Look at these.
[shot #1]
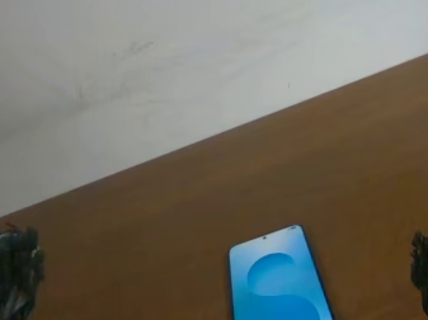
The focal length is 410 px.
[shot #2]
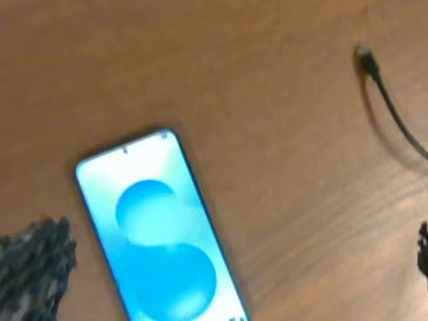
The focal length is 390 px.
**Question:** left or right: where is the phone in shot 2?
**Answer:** left

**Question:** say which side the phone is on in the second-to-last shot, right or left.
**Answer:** right

